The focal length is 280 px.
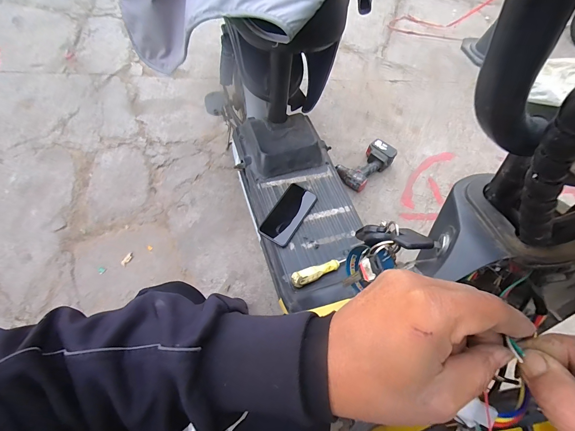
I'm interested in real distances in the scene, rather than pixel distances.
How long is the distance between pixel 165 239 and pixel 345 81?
1.156m

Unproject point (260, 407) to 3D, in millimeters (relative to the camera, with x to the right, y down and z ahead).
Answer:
(-16, 115, 168)

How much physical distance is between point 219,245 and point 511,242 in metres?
0.877

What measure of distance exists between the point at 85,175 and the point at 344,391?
122.5 cm

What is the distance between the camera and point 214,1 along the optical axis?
0.384 m

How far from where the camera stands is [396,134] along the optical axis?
1305 millimetres

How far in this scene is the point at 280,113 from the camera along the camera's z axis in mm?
737

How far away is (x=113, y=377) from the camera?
0.640 feet

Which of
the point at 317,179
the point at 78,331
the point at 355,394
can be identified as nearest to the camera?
the point at 355,394

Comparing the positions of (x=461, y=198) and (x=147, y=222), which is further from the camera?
(x=147, y=222)

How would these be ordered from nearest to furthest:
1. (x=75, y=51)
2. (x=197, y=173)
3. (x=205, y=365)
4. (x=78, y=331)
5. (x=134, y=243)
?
(x=205, y=365), (x=78, y=331), (x=134, y=243), (x=197, y=173), (x=75, y=51)

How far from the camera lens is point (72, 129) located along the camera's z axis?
115.1cm

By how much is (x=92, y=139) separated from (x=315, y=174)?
0.971 m

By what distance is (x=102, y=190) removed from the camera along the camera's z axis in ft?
3.382

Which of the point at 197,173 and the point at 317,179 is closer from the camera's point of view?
the point at 317,179

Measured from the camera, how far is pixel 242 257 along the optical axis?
96.2 centimetres

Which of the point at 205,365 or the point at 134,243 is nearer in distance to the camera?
the point at 205,365

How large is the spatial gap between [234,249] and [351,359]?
2.753 feet

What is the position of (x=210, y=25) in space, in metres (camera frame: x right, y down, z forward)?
(-0.367, -0.908, 1.348)

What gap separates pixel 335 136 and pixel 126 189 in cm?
86.9

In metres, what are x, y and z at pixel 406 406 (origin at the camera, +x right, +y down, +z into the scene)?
(0.064, 0.103, 0.152)

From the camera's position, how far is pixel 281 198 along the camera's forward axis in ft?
2.288

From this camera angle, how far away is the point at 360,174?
1108 mm
